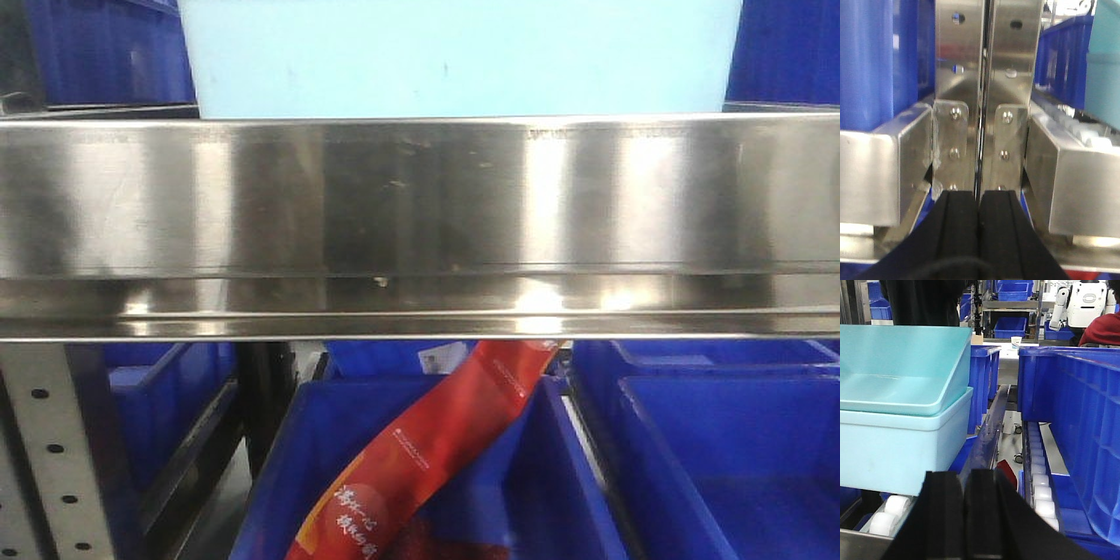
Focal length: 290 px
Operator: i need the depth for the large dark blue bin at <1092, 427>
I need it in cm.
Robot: 34.9 cm
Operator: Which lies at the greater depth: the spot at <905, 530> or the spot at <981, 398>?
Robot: the spot at <981, 398>
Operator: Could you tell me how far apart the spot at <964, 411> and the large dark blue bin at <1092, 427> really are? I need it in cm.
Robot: 21.2 cm
